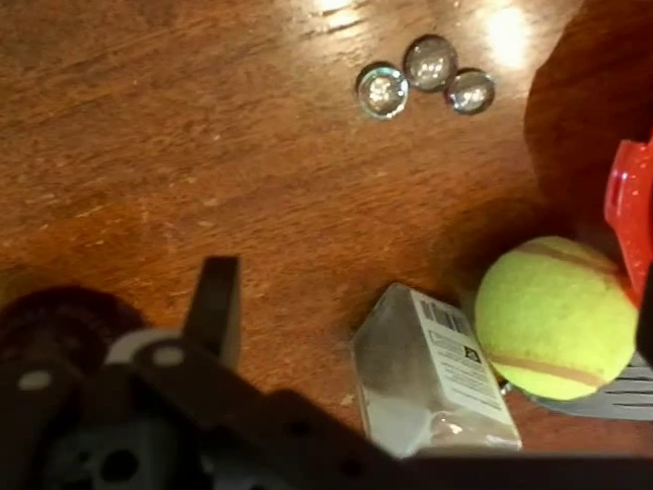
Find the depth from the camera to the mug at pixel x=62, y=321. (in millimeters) Depth: 292 mm.
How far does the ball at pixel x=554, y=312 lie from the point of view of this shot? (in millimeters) The depth is 280 mm.
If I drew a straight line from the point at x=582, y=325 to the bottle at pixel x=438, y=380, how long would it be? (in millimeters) About 56 mm.
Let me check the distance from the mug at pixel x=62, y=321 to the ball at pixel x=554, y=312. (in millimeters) That's roughly 189 mm.
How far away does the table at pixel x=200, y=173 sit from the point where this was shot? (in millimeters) Estimated at 295 mm.
